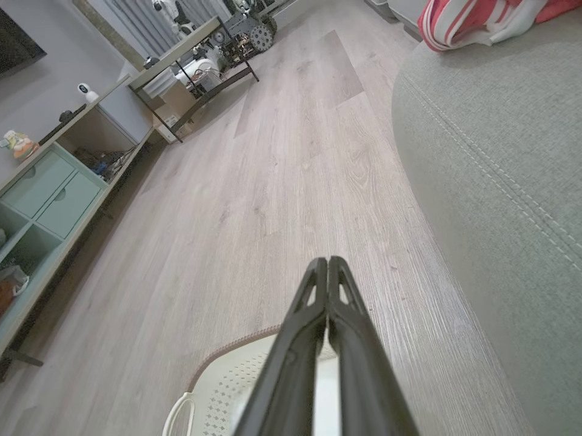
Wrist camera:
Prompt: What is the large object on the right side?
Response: It is a sofa.

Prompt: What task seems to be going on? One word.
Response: Tidying

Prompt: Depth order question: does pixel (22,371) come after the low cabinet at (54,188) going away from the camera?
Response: no

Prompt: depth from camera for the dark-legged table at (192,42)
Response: About 80.5 inches.

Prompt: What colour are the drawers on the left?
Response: Pale green

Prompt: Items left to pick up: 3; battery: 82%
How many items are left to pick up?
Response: 3 items

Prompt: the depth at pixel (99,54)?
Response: It's 107.0 inches away.

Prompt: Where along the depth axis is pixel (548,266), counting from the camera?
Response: Roughly 6.9 inches from the viewpoint.

